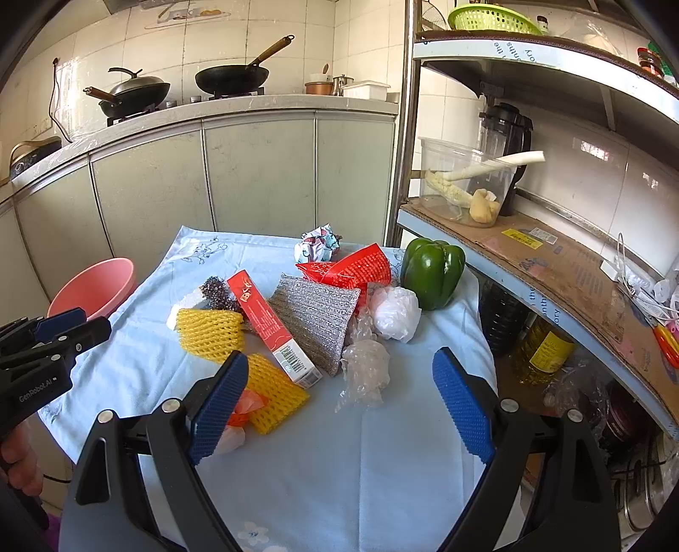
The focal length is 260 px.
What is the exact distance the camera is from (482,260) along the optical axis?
41.6cm

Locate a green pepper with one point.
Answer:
[433, 271]

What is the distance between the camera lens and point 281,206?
0.909 meters

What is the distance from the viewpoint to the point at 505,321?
0.620 m

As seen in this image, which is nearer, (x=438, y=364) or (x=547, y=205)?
(x=438, y=364)

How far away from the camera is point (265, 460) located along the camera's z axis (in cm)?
16.7

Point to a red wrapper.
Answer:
(350, 268)

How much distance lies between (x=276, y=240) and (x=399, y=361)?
293 millimetres

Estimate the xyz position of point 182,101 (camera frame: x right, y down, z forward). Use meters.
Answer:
(-0.766, -0.868, 0.872)

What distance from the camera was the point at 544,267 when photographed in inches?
13.92

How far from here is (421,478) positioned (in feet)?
0.511

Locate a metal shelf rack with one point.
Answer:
(484,260)

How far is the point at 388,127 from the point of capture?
951mm

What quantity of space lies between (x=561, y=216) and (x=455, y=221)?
1.272ft

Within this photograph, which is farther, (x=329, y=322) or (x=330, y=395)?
(x=329, y=322)

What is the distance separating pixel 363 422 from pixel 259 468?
0.318ft

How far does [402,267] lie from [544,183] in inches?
23.33

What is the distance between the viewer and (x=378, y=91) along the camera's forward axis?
823 millimetres

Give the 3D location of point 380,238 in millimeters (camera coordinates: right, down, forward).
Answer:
(195, -204, 1268)

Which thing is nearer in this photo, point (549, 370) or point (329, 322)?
point (329, 322)

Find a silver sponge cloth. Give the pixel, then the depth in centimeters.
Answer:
(316, 314), 26.3 centimeters
